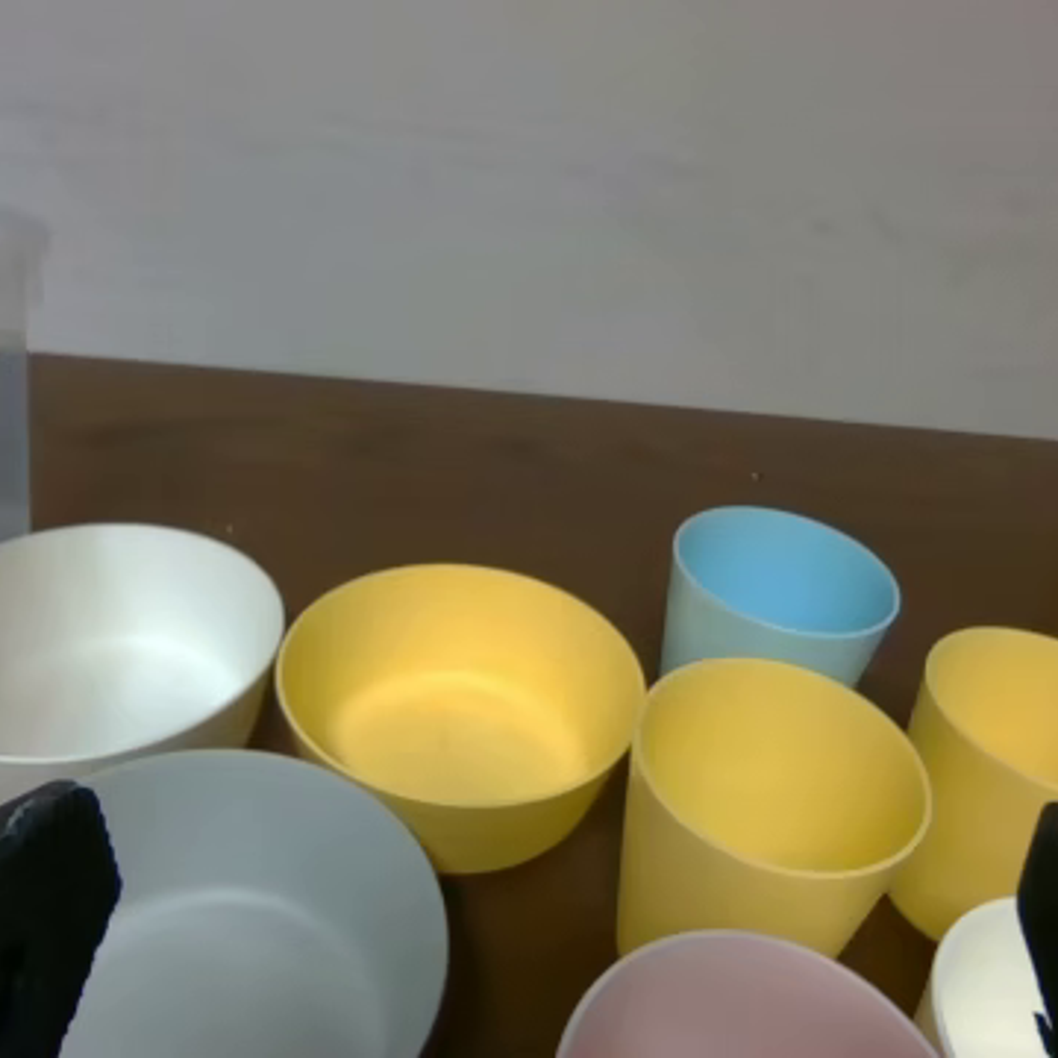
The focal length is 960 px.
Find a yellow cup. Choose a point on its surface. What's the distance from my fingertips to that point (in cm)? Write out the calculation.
Where the fingertips would meet: pixel (550, 875), depth ≈ 9.5 cm
Yellow cup: pixel (780, 803), depth ≈ 28.3 cm
Ahead = object depth − fingertip depth = 28.3 − 9.5 = 18.8 cm
Right of the fingertips ≈ 6.8 cm
Down from the fingertips ≈ 4.8 cm
Distance = √(ahead² + right² + down²) = √(18.8² + 6.8² + 4.8²) = 20.6 cm
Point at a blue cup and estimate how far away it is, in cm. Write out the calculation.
Location: (786, 592)
Edge pixels: (671, 589), (897, 600)
Span in the image = √((897 − 671)² + (600 − 589)²) = 226 px
True span ≈ 7.6 cm
Depth = focal length × true span / span in the image = 960 × 7.6 / 226 = 32.3 cm
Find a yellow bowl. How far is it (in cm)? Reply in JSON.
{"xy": [459, 680], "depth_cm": 36.6}
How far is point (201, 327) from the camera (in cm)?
57.3
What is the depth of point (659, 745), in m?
0.265
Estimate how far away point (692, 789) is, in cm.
28.3
